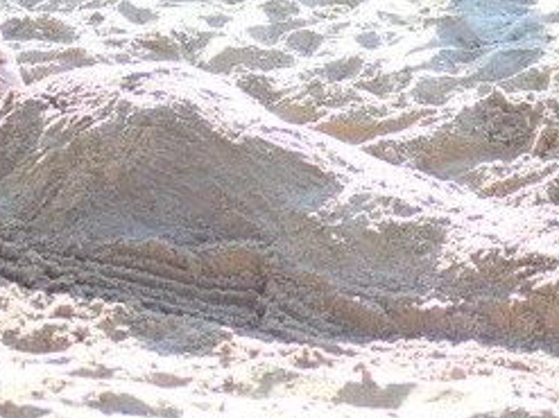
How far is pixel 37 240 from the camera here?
12.0 feet

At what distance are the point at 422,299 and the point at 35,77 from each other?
226 centimetres

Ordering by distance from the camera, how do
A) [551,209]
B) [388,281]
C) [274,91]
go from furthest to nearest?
1. [274,91]
2. [551,209]
3. [388,281]

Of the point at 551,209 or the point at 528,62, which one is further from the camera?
the point at 528,62

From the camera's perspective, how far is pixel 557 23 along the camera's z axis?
18.6 ft

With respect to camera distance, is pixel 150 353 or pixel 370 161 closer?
pixel 150 353

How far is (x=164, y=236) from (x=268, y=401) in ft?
2.38

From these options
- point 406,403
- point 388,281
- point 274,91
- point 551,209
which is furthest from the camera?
point 274,91

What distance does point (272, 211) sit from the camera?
3598 mm

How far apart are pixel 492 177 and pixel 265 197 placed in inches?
44.7

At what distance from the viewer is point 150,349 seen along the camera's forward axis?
3263mm

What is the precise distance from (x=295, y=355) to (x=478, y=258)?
509mm

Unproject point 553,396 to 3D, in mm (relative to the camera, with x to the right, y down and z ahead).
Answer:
(491, 337, 2989)

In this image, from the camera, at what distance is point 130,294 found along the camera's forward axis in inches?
138

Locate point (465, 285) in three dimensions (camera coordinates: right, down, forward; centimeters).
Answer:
(38, 16, 344)

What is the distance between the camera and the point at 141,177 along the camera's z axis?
3649mm

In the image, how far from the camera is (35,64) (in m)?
5.42

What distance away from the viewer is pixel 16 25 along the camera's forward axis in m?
5.77

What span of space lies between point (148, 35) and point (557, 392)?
2.93 m

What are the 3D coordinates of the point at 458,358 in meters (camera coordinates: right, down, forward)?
(0.35, 0.29, 3.24)

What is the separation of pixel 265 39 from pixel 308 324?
7.82ft

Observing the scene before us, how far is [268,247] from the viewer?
11.7 feet
